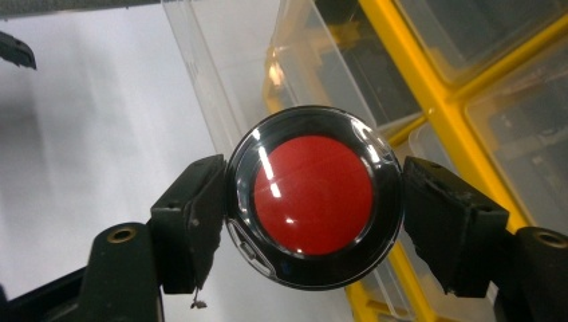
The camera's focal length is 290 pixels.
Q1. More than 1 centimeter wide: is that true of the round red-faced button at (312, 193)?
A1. yes

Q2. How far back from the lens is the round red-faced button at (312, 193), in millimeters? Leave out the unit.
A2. 83

